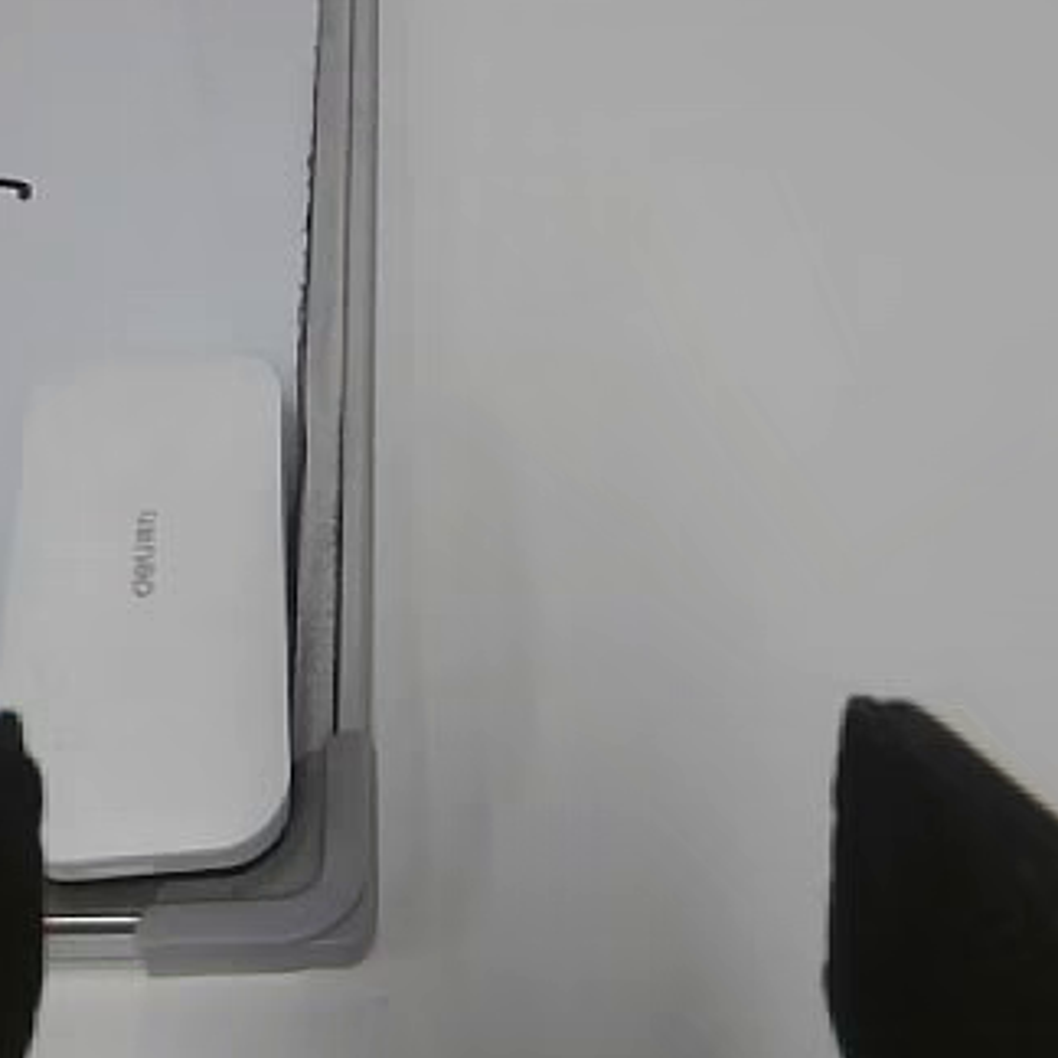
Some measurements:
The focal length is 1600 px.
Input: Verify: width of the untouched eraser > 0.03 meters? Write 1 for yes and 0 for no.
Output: 1
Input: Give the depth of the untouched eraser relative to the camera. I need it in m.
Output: roughly 0.360 meters
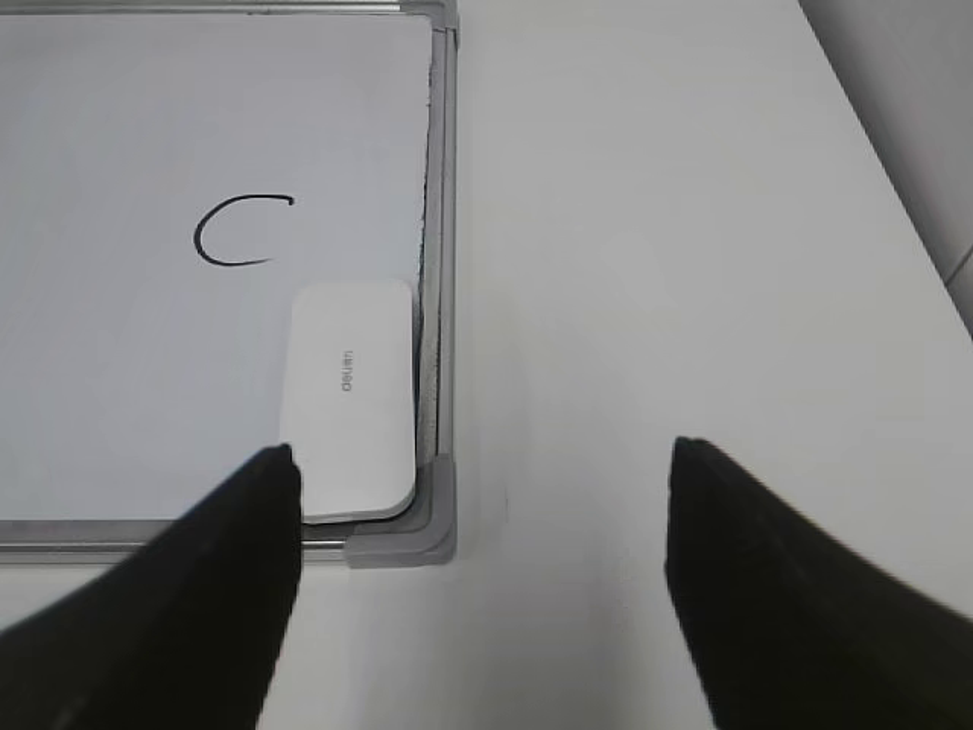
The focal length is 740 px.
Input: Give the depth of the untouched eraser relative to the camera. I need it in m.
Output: roughly 0.348 meters
